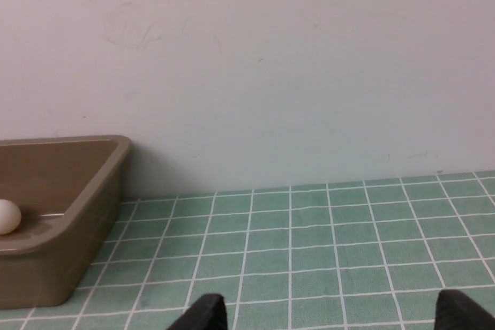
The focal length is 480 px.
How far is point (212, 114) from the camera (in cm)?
58.1
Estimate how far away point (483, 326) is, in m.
0.096
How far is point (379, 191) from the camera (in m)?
0.610
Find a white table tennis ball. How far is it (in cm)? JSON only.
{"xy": [0, 213], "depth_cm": 55.0}
